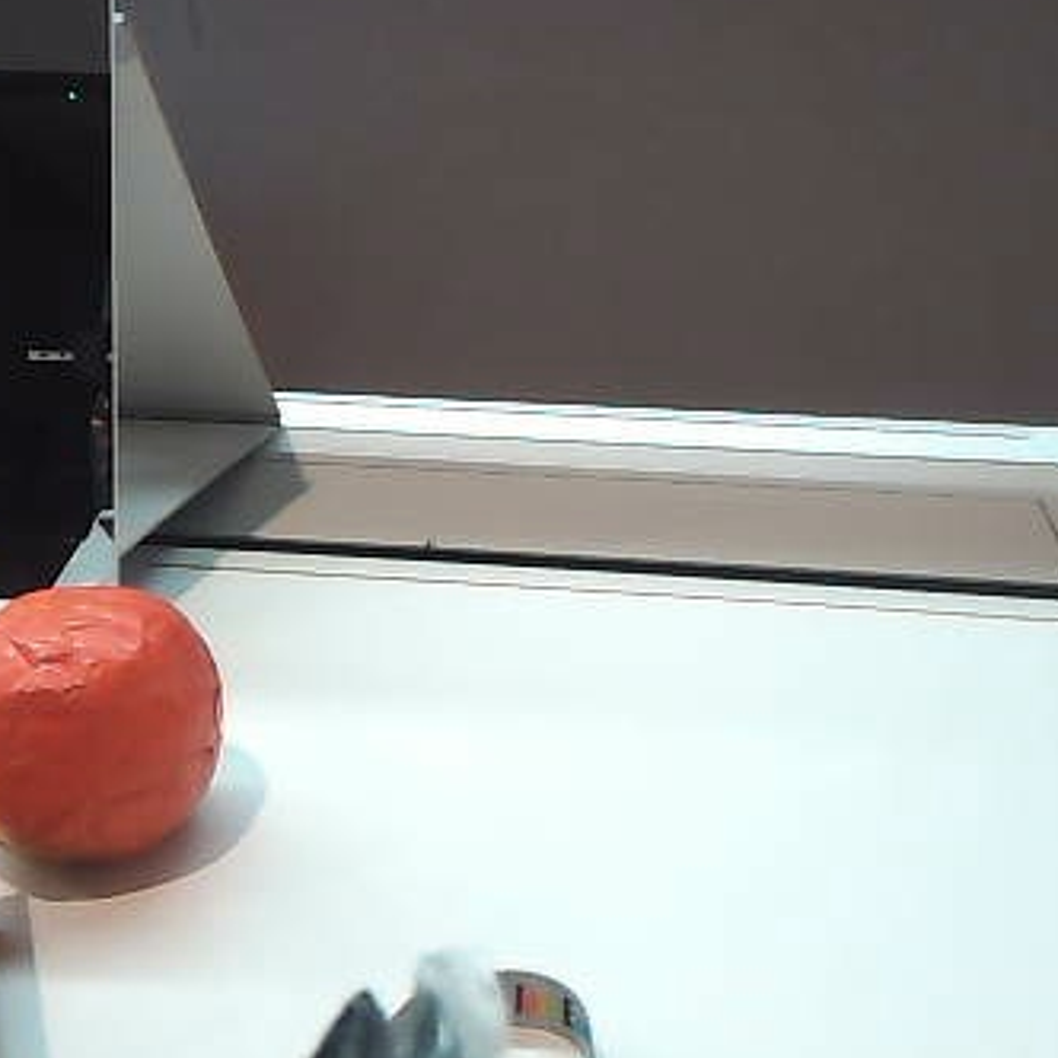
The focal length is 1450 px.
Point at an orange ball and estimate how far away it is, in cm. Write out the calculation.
Position in the image: (84, 696)
Edges: (78, 587), (78, 858)
Size in the image = 858 - 587 = 271 px
Actual size ~ 6.9 cm
Depth = focal length * actual size / size in the image = 1450 * 6.9 / 271 = 36.9 cm
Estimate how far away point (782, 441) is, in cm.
67.1
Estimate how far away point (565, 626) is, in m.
0.519
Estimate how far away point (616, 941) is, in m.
0.367
